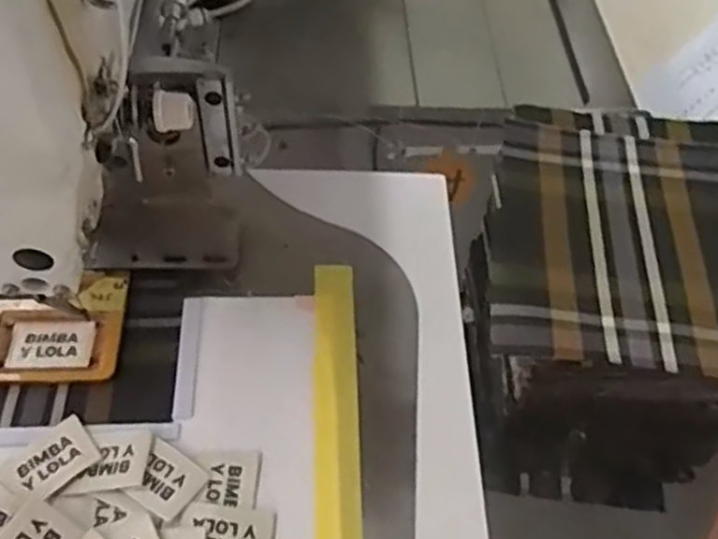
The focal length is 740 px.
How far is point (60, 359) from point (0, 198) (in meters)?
0.151

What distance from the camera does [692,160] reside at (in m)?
0.447

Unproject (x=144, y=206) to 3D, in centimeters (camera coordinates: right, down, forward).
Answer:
(-14.2, -4.2, 48.5)

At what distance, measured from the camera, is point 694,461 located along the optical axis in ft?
1.582

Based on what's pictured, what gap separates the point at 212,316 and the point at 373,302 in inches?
3.97

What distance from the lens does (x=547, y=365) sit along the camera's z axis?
0.390 m

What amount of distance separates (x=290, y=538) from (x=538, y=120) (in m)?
0.286

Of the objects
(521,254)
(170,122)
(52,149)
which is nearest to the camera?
(52,149)

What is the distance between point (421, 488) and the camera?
1.300 feet

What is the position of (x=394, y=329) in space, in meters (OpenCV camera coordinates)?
(0.022, 0.038, 0.459)

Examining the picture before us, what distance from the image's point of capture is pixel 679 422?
0.444m

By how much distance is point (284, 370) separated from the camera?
0.433m

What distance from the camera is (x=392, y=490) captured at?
1.293 feet

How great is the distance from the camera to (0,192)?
0.299 metres

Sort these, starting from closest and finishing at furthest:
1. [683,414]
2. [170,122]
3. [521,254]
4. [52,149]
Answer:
[52,149] → [170,122] → [521,254] → [683,414]

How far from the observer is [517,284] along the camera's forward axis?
37.8 centimetres

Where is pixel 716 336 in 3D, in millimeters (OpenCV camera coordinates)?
(178, 33, 368)

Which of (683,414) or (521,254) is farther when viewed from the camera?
(683,414)

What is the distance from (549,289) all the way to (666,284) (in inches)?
2.46

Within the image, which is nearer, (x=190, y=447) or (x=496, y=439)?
(x=190, y=447)

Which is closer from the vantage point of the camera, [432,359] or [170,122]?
[170,122]

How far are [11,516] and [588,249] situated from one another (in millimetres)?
325

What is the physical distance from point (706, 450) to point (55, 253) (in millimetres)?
408
